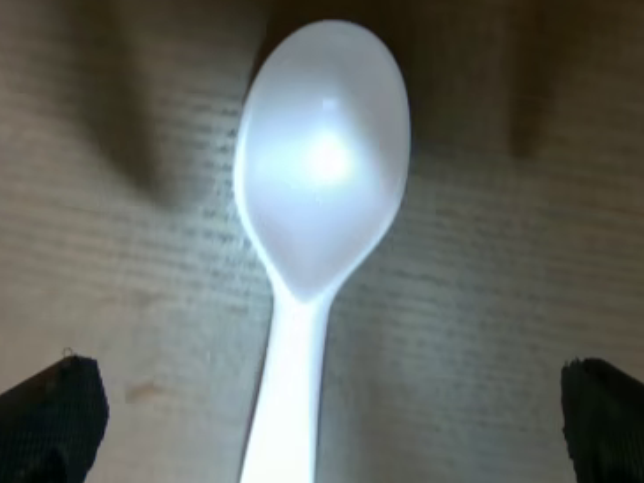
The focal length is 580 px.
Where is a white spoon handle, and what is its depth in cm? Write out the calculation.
Pixel: (277, 473)
Edges: (258, 397), (317, 407)
Apparent size = sqrt((317 - 258)**2 + (407 - 397)**2) = 60 px
Real size ~ 1.6 cm
Distance = focal length * real size / apparent size = 580 * 1.6 / 60 = 15.5 cm
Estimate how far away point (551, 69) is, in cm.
10.7
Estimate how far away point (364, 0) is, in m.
0.102
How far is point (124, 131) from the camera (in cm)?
11.4
